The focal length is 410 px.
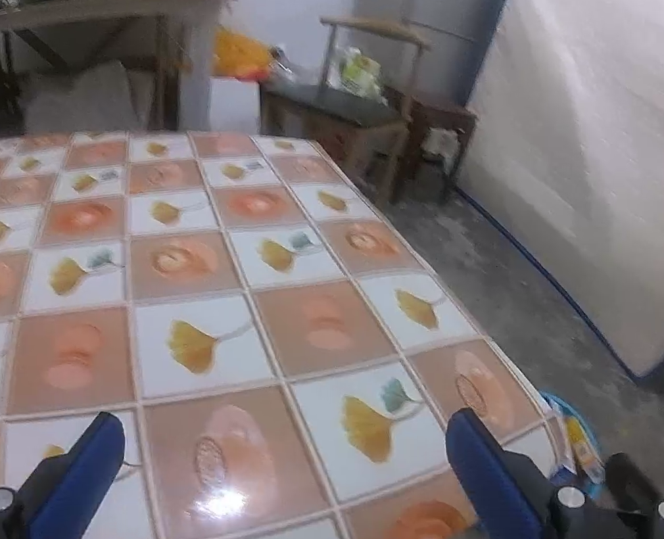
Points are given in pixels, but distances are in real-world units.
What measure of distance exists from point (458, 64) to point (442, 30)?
0.22 meters

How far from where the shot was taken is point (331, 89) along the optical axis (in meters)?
1.44

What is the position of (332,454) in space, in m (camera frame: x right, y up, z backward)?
(0.002, -0.115, -0.234)

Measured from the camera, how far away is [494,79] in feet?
5.53

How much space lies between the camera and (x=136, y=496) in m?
0.18

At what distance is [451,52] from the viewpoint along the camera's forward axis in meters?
1.81

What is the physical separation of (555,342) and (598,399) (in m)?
0.24

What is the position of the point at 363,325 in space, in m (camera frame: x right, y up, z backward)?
(0.027, -0.046, -0.336)

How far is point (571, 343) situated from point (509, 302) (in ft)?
0.88

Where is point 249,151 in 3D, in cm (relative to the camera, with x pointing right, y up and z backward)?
(-12.2, 18.2, -59.1)

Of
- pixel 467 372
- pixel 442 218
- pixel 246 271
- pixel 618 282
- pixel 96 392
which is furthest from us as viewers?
pixel 442 218

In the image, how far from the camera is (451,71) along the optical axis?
1.88 metres

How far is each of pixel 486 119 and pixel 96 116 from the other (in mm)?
1690

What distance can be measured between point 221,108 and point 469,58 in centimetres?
128.0

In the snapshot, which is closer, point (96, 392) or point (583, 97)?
point (96, 392)

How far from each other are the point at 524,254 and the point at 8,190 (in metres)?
1.73

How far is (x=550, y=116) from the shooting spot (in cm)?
143.1

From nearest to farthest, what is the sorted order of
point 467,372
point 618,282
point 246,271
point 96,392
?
point 96,392, point 467,372, point 246,271, point 618,282

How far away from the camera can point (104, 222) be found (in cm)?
37.6

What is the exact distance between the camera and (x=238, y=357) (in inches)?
11.03

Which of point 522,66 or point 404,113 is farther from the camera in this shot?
point 522,66

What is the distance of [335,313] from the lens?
341 mm

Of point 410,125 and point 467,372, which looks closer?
point 467,372
